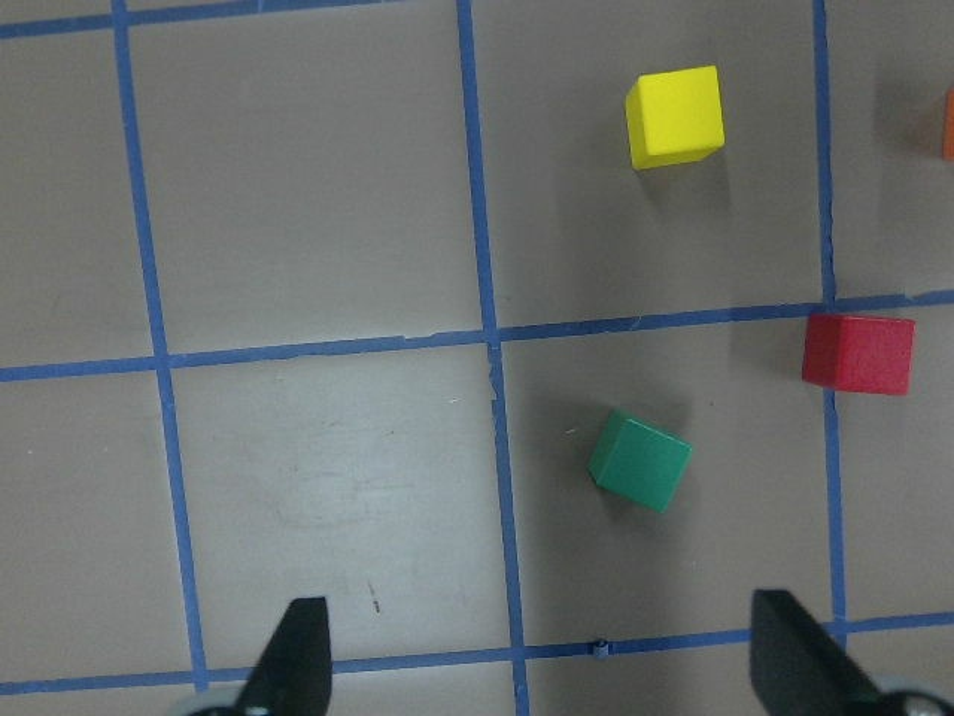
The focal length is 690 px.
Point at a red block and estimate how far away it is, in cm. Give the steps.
Location: (856, 354)
Opposite edges: (855, 392), (861, 317)
Span in the image = sqrt((861 - 855)^2 + (392 - 317)^2) = 75 px
Physical span ≈ 4.8 cm
Depth = focal length * physical span / span in the image = 690 * 4.8 / 75 = 44.2 cm
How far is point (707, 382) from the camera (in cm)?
49.9
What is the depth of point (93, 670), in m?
0.52
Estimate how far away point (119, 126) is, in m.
0.49
